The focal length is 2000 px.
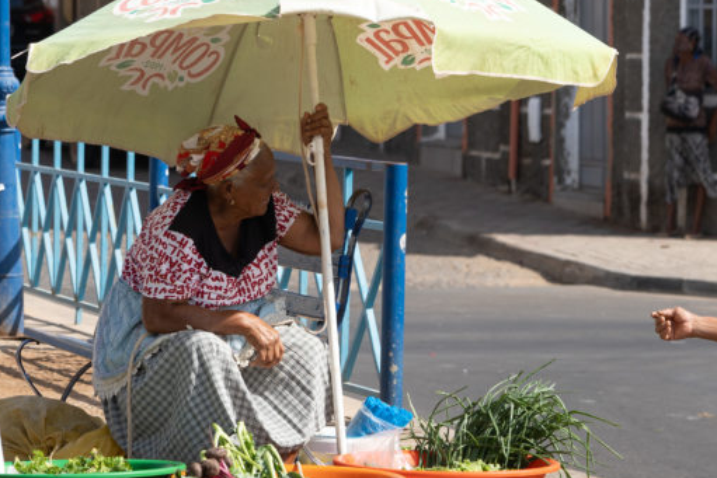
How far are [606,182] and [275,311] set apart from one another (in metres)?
11.6

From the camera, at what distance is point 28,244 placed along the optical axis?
11.5 metres

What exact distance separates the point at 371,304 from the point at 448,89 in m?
1.27

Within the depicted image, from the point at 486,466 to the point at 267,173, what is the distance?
3.92ft

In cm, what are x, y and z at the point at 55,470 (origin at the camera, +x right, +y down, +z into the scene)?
(-88, 67, 584)

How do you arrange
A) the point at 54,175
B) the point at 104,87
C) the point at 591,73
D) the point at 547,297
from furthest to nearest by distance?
the point at 547,297 → the point at 54,175 → the point at 104,87 → the point at 591,73

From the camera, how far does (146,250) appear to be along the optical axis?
641 centimetres

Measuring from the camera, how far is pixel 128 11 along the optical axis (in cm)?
576

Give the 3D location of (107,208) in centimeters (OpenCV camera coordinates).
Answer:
(-129, -16, 1030)

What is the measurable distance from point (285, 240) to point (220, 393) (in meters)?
0.77

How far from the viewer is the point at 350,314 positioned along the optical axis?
352 inches

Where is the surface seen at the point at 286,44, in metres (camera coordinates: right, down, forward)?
(-0.26, -0.70, 7.14)

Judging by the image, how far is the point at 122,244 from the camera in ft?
32.8

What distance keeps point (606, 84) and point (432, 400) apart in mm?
3639

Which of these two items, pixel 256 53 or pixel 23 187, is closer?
pixel 256 53

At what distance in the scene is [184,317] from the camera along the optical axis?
6270mm

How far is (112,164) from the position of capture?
20935 mm

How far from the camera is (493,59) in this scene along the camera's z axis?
18.7ft

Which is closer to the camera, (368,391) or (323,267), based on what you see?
(323,267)

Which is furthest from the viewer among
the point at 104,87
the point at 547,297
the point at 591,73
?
the point at 547,297

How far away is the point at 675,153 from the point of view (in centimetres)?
1666

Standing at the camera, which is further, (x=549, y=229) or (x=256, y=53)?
(x=549, y=229)

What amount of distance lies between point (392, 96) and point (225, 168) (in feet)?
3.53
